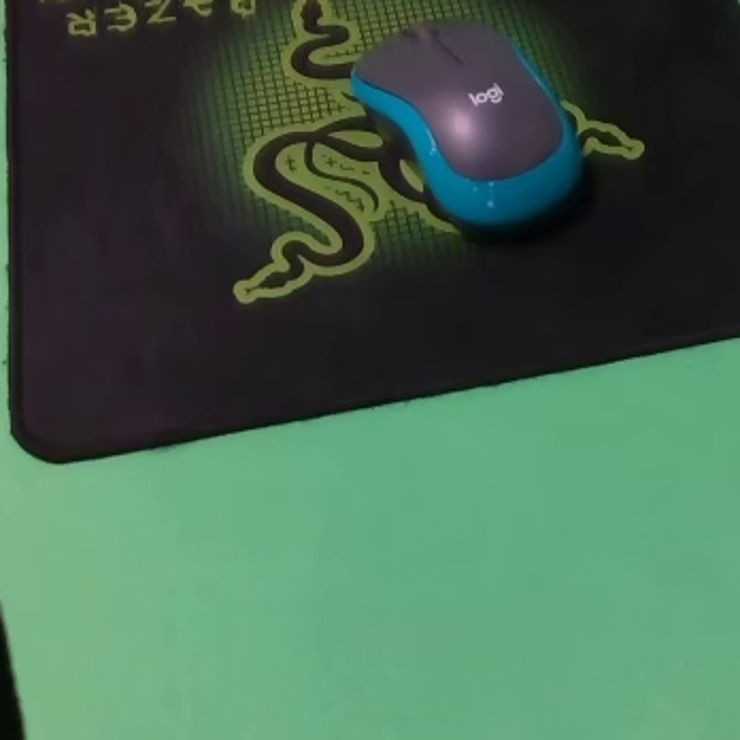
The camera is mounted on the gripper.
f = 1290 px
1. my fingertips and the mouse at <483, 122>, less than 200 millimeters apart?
no
